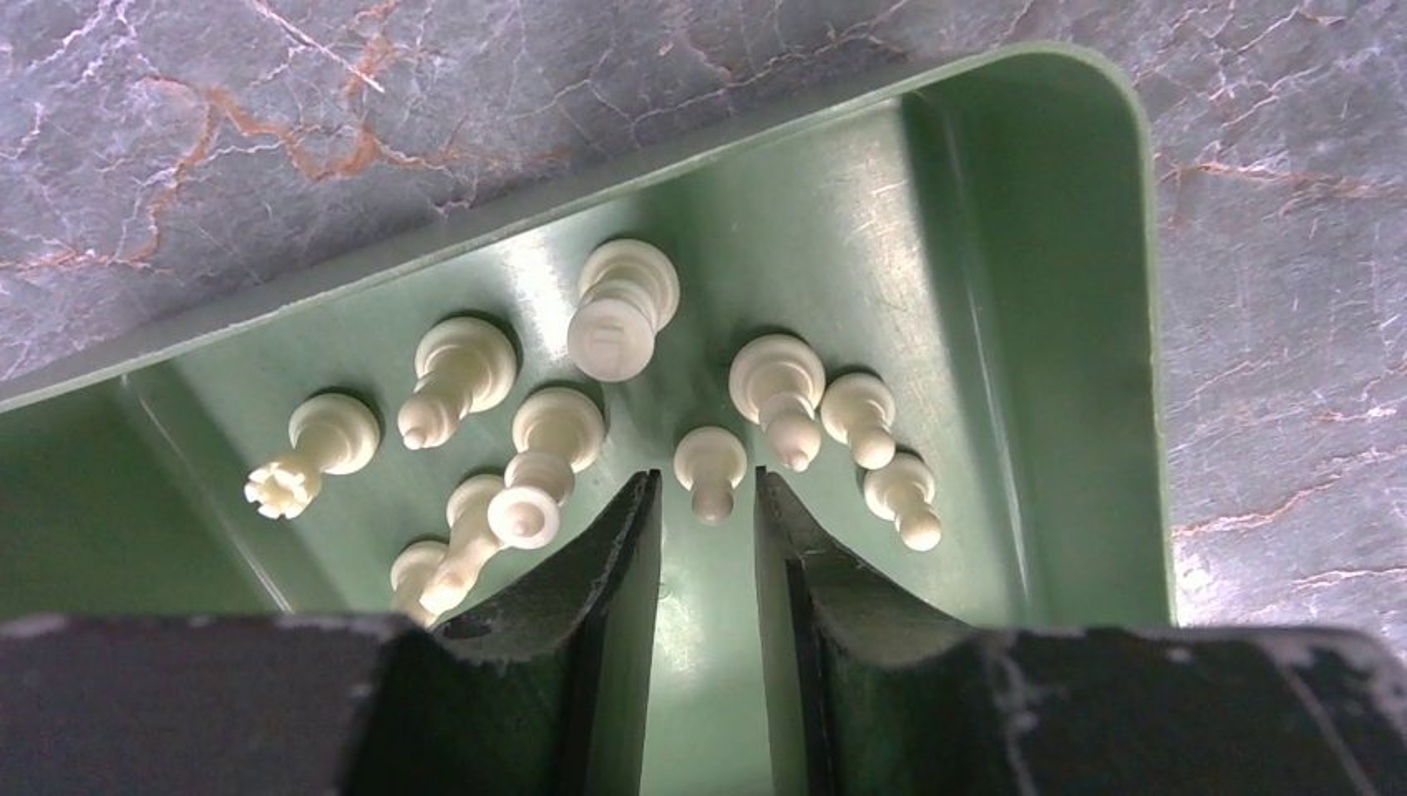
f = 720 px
Prompt: In the picture, is the small pawn located at (710, 461) further left or further right than the green tray located at (1062, 332)?
Response: Left.

Prompt: Toward the small pawn located at (710, 461) in the image: is the green tray located at (1062, 332) moved up or down?
Response: Down.

Prompt: Does the small pawn located at (710, 461) come in narrower than 1 in? Write 1 for yes and 0 for no.
Response: 1

